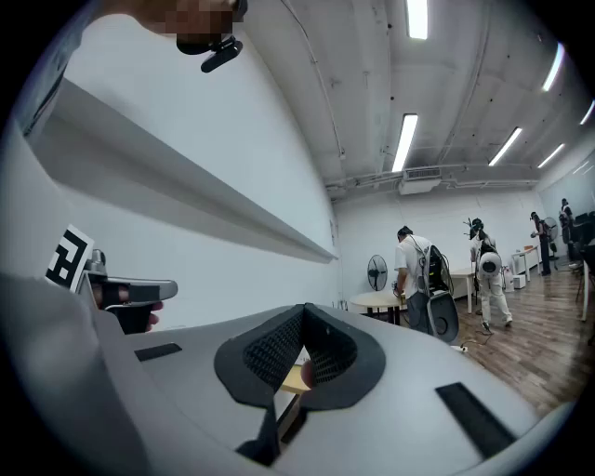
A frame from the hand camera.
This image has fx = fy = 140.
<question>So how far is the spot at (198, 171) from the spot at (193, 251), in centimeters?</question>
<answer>28.6 centimeters</answer>
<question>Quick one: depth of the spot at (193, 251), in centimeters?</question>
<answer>45.1 centimeters</answer>
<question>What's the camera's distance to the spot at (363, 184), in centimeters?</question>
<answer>285.3 centimeters</answer>
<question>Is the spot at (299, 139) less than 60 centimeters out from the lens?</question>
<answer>Nope</answer>
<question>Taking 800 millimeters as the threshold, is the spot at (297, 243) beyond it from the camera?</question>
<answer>Yep</answer>
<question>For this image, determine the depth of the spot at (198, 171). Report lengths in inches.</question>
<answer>14.4 inches</answer>
